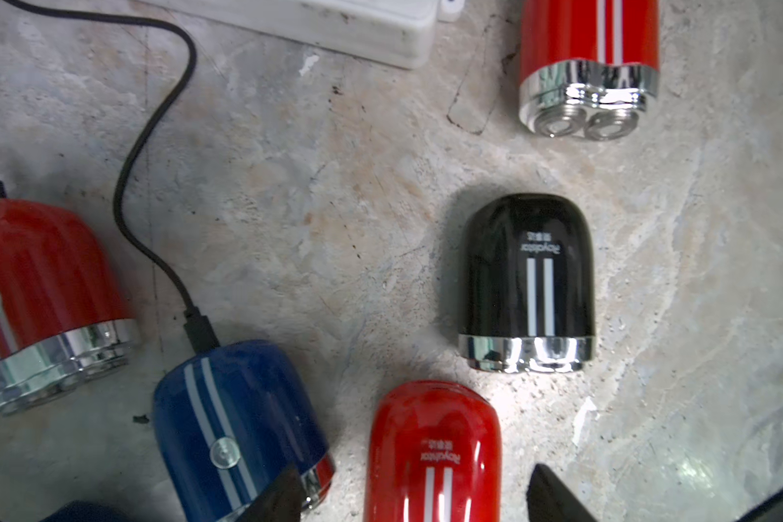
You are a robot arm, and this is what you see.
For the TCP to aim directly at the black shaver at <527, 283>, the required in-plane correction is 43 mm to the right and 32 mm up.
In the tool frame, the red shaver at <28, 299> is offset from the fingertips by 134 mm to the left, 33 mm up and 38 mm forward.
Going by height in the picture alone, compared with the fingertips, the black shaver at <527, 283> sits higher.
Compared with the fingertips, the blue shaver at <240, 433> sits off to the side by 63 mm to the left.
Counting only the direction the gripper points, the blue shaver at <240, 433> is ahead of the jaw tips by 22 mm.
